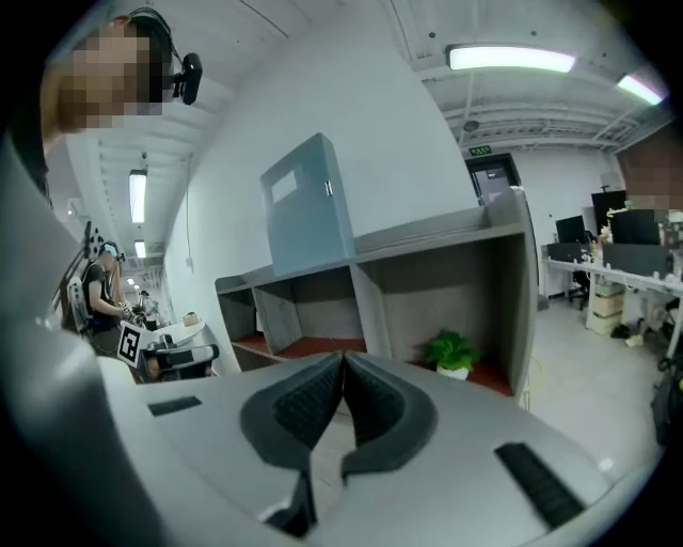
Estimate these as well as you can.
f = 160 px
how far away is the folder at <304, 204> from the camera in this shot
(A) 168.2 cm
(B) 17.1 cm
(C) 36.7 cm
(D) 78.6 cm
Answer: (C)
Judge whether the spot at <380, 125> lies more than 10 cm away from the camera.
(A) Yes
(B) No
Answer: (A)
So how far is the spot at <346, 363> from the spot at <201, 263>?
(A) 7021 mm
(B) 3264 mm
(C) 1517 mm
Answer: (C)
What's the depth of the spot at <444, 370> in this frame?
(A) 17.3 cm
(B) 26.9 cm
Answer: (B)
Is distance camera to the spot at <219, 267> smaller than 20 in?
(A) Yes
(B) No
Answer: (B)
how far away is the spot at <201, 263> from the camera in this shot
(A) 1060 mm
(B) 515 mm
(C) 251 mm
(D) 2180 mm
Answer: (A)
